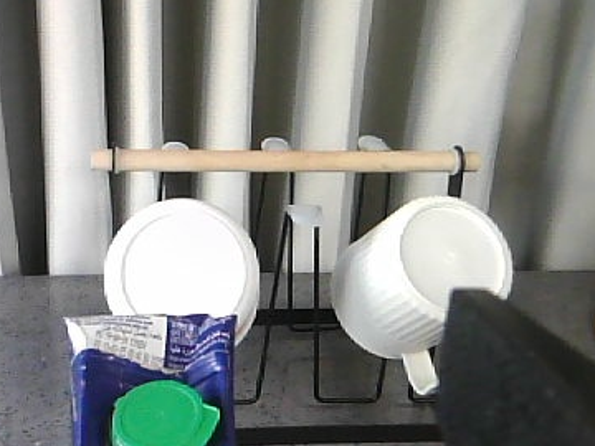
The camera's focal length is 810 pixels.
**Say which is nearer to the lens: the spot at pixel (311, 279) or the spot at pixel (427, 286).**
spot at pixel (427, 286)

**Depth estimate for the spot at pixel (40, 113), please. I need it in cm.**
64

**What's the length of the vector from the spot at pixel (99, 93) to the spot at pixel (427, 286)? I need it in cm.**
30

